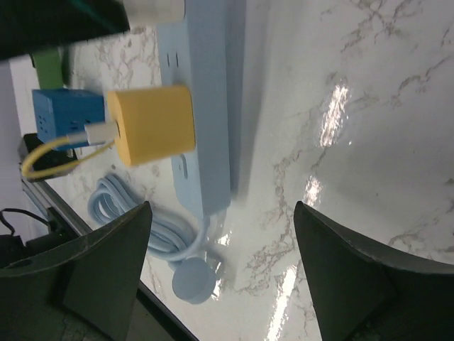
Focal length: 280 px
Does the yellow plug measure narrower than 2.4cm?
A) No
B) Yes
A)
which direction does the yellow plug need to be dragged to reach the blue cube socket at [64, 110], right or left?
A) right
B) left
B)
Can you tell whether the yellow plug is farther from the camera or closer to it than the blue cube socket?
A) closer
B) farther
A)
